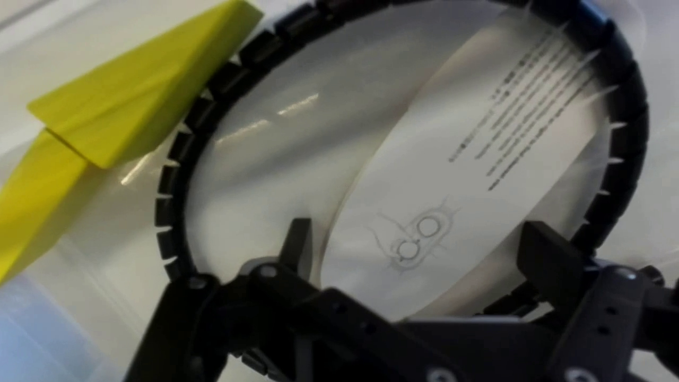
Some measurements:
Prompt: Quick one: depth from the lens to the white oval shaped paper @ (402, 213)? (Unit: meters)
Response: The white oval shaped paper @ (402, 213) sits about 0.15 m away.

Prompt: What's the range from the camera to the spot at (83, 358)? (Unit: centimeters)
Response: Somewhere near 15 cm.

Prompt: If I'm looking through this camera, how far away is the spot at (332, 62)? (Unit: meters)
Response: Its depth is about 0.13 m.

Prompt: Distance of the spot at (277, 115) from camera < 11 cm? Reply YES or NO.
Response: NO.

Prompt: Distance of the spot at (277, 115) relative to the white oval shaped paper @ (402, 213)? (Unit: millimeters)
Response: roughly 59 mm

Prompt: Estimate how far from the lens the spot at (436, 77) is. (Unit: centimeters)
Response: Around 13 cm.

